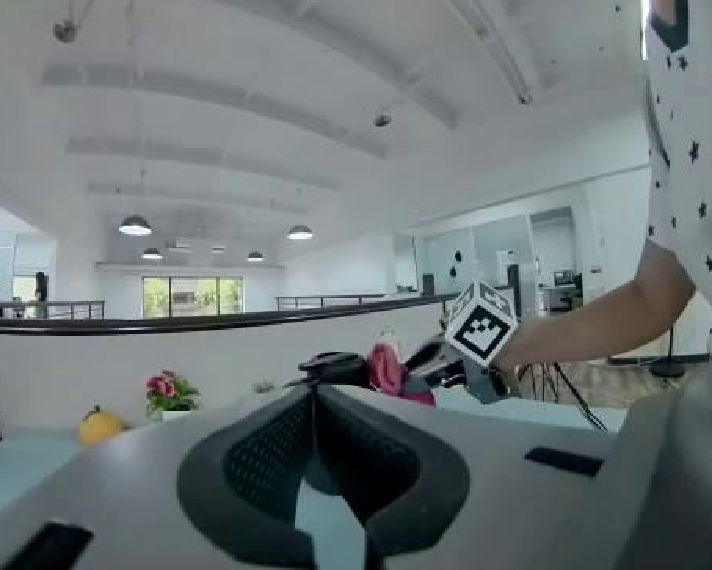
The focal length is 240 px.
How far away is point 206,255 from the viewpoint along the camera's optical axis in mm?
5325

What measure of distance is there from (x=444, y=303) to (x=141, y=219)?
161.11 inches

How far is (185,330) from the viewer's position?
18.98 inches

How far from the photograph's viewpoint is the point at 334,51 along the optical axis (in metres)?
1.772

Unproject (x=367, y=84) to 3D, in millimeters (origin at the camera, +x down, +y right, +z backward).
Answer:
(-2621, 266, -2550)

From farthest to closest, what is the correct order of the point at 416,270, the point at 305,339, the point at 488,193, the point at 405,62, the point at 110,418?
the point at 416,270, the point at 488,193, the point at 405,62, the point at 305,339, the point at 110,418

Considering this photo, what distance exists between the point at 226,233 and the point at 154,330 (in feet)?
20.107

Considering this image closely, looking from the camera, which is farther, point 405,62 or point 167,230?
point 167,230

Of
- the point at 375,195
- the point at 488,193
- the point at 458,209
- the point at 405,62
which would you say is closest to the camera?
the point at 405,62

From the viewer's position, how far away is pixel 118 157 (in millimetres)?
2359

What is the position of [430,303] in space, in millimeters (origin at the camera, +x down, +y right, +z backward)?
(98, 387, -1239)

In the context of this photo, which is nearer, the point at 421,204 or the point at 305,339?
the point at 305,339

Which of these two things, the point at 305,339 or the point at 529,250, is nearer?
the point at 305,339

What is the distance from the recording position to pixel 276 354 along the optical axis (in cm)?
65.0

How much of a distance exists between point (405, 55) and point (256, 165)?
3216mm

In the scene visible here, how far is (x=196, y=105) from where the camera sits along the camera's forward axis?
2.254 metres

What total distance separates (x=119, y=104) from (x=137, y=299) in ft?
15.078

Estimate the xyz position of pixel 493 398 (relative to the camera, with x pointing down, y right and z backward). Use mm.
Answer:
(159, 197, -310)

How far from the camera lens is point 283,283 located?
591.3 centimetres

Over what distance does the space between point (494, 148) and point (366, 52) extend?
7.388 ft

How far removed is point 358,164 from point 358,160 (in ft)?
0.433

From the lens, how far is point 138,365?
1.304 ft

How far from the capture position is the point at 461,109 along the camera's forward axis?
3.025m
